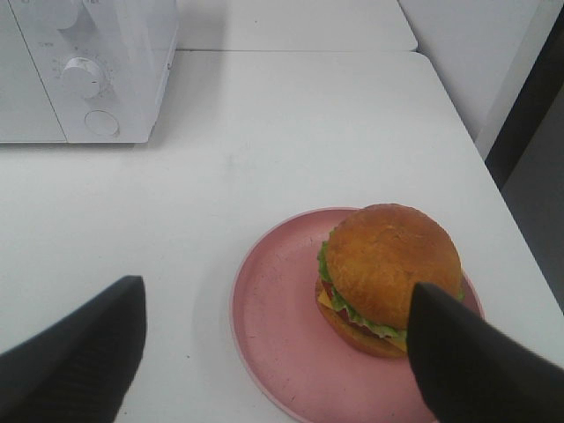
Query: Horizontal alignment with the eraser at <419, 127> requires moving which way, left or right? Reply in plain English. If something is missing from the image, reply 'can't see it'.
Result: can't see it
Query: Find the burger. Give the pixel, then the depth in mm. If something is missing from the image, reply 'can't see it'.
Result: <388, 274>, 308 millimetres
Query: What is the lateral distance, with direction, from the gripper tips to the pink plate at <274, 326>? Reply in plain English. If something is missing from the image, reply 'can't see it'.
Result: Looks like 2 millimetres left.
